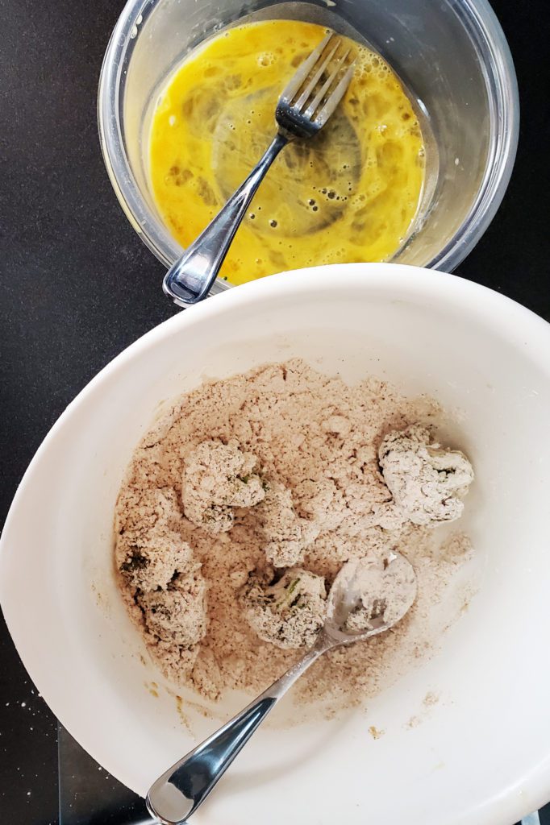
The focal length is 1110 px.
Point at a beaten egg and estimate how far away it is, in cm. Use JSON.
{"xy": [306, 176], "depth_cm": 65.4}
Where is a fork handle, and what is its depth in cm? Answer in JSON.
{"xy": [215, 239], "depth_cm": 60.1}
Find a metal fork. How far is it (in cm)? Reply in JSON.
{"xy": [291, 126], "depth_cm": 63.8}
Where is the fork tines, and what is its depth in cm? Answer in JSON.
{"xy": [321, 80], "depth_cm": 64.2}
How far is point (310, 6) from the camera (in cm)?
65.2
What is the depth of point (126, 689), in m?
0.583
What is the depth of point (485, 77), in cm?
62.5
